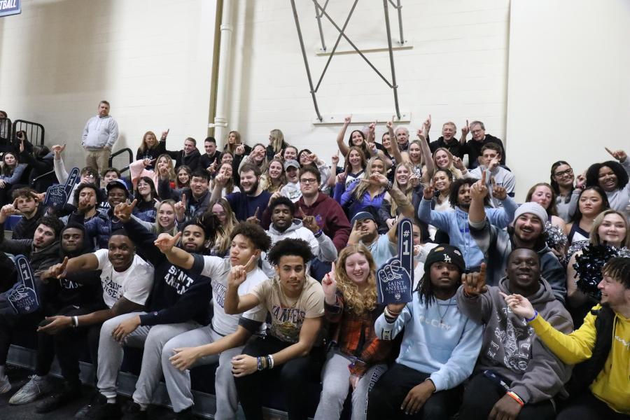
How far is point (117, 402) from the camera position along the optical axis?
113 inches

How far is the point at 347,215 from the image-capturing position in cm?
454

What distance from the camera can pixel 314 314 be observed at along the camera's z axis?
256 centimetres

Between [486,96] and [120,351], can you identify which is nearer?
[120,351]

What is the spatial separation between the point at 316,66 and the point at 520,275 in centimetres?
551

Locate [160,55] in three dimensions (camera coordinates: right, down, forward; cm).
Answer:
(-250, -250, 822)

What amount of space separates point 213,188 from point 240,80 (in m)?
2.76

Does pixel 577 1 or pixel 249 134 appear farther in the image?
pixel 249 134

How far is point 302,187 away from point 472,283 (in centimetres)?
224

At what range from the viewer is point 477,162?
580 centimetres

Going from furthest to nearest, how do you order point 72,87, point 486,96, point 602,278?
1. point 72,87
2. point 486,96
3. point 602,278

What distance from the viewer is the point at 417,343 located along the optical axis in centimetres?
238

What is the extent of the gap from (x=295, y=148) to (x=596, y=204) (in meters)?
3.60

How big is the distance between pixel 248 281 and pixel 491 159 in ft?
9.72

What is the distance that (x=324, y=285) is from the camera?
98.8 inches

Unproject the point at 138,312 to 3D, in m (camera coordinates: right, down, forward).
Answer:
(-1.08, 0.63, 3.11)

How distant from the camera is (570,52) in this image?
5.73 meters

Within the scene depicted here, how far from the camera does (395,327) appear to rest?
7.76 feet

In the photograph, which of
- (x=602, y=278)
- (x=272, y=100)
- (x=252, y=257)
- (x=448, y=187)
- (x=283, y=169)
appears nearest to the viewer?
(x=602, y=278)

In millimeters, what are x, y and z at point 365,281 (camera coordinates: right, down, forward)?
(265, 375, 2648)

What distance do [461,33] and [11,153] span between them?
6.79 metres

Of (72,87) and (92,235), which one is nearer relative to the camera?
(92,235)

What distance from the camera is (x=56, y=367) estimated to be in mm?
3301
